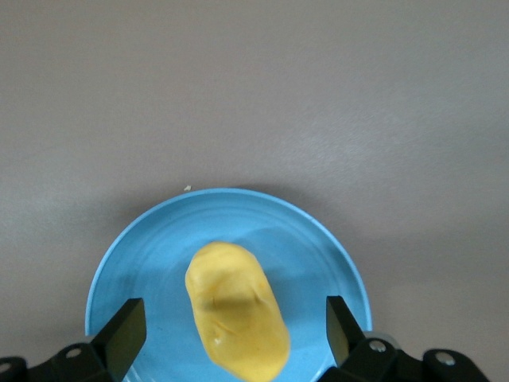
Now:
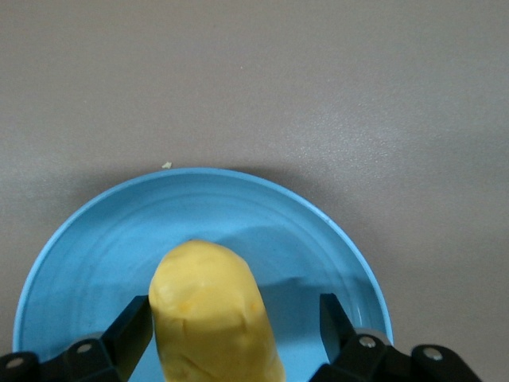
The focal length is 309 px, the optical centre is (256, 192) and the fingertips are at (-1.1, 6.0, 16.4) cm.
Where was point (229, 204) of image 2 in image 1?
[238, 213]
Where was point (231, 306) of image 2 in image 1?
[246, 286]
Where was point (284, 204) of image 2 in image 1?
[280, 211]
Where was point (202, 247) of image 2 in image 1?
[221, 246]
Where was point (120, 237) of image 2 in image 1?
[156, 246]
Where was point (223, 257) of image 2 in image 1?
[237, 252]
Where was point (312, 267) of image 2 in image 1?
[305, 256]
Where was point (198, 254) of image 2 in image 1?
[219, 251]
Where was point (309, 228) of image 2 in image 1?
[300, 226]
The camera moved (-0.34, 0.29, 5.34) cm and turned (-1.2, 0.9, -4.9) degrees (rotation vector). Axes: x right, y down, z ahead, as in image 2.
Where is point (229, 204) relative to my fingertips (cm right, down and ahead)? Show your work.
In image 1: (238, 213)
Lens distortion: small
Corrected for the turn = (238, 213) rotated by (1.2, -0.9, 4.9) degrees = (232, 205)
Disparity in x = 232 − 229 = 3 px, too small to triangulate
Estimated depth ≈ 16.9 cm
Right of the camera = (x − centre x) × depth / focal length = (229 − 256) × 16.9 / 309 = -1.5 cm
Down from the camera = (y − centre y) × depth / focal length = (204 − 192) × 16.9 / 309 = 0.7 cm
From the fingertips = (right, down, depth) − fingertips = (-1.5, 0.7, 16.9) − (-1.1, 6.0, 16.4) = (-0.4, -5.3, 0.5) cm
Is that point where the fingertips would close? no
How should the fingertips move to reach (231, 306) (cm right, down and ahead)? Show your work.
In image 1: (246, 286)
Lens distortion: small
Corrected for the turn = (246, 286) rotated by (1.2, -0.9, 4.9) degrees = (234, 278)
Disparity in y = 278 − 306 = -28 px
Pixels from centre = 278 − 192 = 86 px
Depth = (focal length × move down − pixels from centre × move ahead) / disparity = (309 × 0.29 − 86 × 5.34) / (-28) = (89.61 − 459.24) / (-28) = -369.63 / (-28) = 13.2 cm
Right of the camera = (x − centre x) × depth / focal length = (231 − 256) × 13.2 / 309 = -1.1 cm
Down from the camera = (y − centre y) × depth / focal length = (306 − 192) × 13.2 / 309 = 4.9 cm
From the fingertips = (right, down, depth) − fingertips = (-1.1, 4.9, 13.2) − (-1.1, 6.0, 16.4) = (0.0, -1.1, -3.2) cm
Is that point where the fingertips would close? maybe
